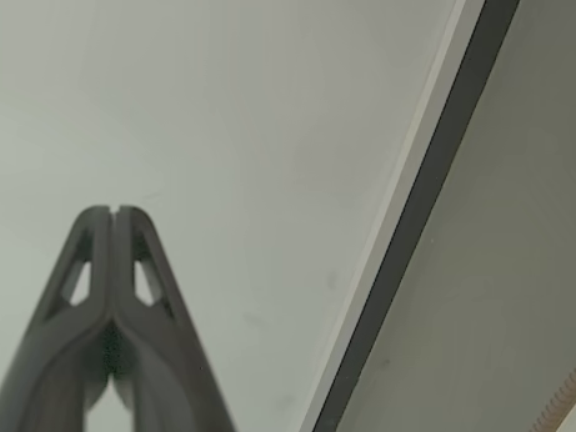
Looking at this photo, what's the depth of the spot at (301, 167)? No need to be exact.
Answer:
772 millimetres
Can you measure the spot at (235, 234) to the spot at (559, 282)? No need to be exact.
Answer:
348 millimetres
Give the depth of the spot at (108, 120) relative to the camera. No need to be exact.
Answer:
661 millimetres
What's the distance to the spot at (83, 53) from the camera position? No need to be exact.
Answer:
610 millimetres
Which one is farther, camera-wise: the spot at (380, 345) or the spot at (559, 282)?
Answer:
The spot at (380, 345)
What distance is the spot at (235, 234) from the camera at? No need to be exact.
Answer:
799 millimetres
